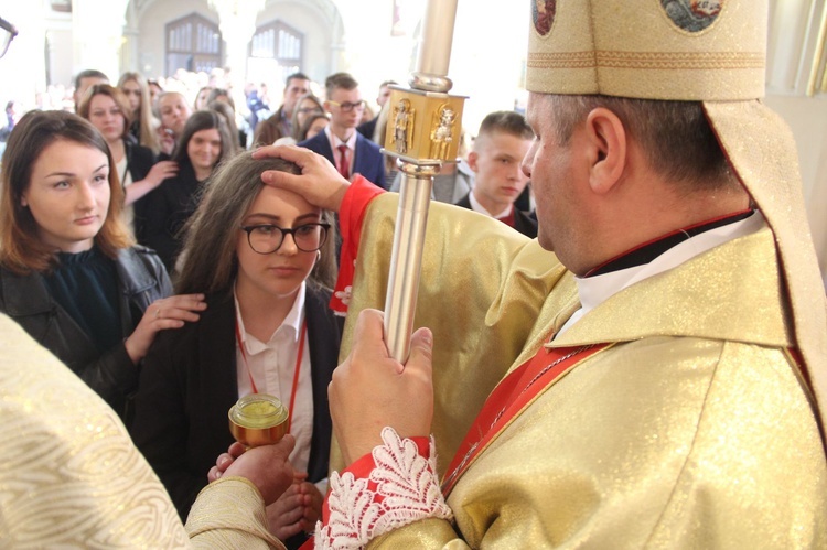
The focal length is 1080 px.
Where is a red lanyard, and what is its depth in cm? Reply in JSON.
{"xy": [294, 370], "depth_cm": 182.8}
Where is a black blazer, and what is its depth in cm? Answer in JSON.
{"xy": [212, 389], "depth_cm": 175.6}
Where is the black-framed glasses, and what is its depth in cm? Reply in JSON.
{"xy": [277, 237], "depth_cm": 177.3}
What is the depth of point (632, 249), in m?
1.222
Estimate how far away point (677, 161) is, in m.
1.165
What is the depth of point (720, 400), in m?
1.076
